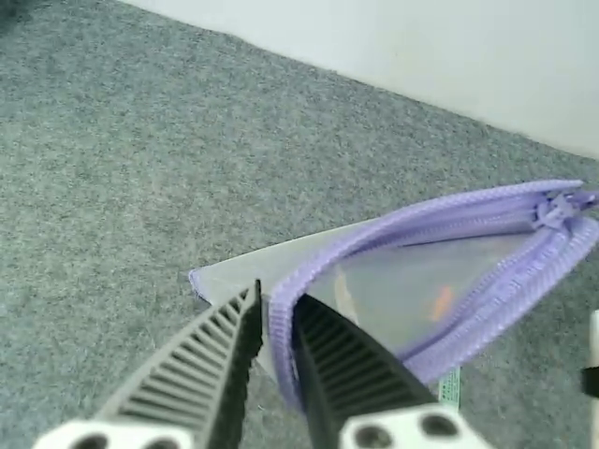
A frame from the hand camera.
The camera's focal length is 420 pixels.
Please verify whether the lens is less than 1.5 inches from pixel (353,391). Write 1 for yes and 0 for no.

0

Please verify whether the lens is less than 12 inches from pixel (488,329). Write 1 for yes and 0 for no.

1

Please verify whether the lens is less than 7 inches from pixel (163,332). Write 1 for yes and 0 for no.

0

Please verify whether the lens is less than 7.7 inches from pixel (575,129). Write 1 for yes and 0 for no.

0

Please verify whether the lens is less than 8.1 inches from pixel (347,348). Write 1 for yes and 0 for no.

1

